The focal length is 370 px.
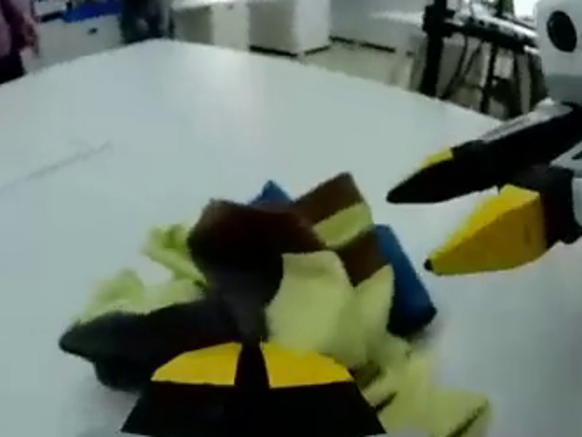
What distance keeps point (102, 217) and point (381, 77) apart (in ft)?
11.493

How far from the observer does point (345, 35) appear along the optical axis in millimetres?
4587

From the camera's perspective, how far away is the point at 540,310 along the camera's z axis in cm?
22.2

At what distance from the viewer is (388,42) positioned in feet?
14.041

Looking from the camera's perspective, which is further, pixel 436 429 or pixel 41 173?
pixel 41 173

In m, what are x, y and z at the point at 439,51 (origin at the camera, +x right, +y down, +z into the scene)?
(0.336, -0.355, 0.709)

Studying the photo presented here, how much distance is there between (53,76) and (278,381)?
2.922ft

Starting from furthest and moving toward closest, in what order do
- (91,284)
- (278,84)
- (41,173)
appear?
(278,84), (41,173), (91,284)

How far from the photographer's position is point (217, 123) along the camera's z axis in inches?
17.96

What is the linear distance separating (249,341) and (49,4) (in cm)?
557.9

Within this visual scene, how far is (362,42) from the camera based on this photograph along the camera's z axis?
177.23 inches

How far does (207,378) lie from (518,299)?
0.237 m

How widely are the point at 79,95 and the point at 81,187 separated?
343 mm

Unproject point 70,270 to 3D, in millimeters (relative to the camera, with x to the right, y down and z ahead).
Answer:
(-162, 42, 239)

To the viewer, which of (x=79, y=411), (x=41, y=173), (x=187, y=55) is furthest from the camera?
(x=187, y=55)

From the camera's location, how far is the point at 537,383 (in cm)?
17.5

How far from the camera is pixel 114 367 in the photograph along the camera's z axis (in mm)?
161

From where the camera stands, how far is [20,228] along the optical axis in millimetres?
269

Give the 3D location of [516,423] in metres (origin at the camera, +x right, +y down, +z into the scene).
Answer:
(0.130, 0.117, 0.157)

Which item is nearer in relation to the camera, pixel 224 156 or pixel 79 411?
pixel 79 411

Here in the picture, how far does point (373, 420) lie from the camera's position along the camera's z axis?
0.076 metres

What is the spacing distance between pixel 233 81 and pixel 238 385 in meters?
0.587

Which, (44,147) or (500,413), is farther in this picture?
(44,147)
